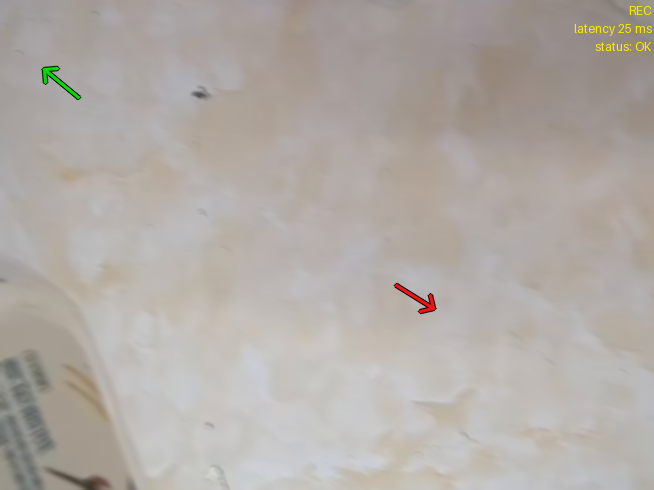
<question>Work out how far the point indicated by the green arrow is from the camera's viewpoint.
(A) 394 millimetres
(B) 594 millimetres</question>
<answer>A</answer>
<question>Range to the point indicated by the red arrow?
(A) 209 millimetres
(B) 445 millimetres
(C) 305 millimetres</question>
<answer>C</answer>
